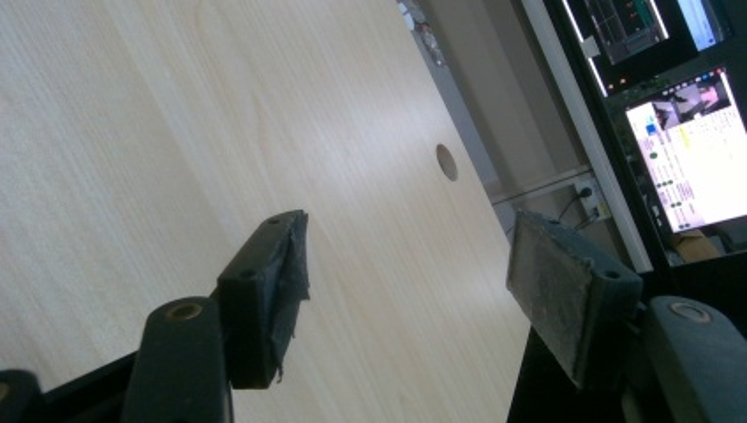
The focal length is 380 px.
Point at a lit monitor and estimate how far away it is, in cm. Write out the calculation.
Position in the image: (696, 148)
Opposite edges: (672, 86), (724, 219)
Size in pixels = √((724 - 672)² + (219 - 86)²) = 143 px
Real size ≈ 46.7 cm
Depth = focal length × real size / size in pixels = 380 × 46.7 / 143 = 124.1 cm
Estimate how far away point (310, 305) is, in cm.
24.0
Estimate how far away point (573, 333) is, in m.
0.08
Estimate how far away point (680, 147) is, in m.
1.27
